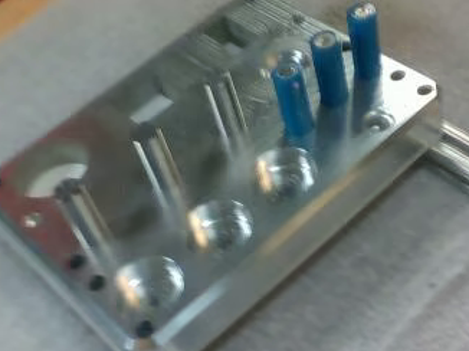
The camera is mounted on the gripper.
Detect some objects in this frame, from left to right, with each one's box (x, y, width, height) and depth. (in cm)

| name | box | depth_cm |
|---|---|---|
| blue cylinder | [272, 60, 42, 77] | 49.7 |
| blue cylinder | [311, 30, 37, 78] | 50.8 |
| blue cylinder | [347, 3, 34, 78] | 51.7 |

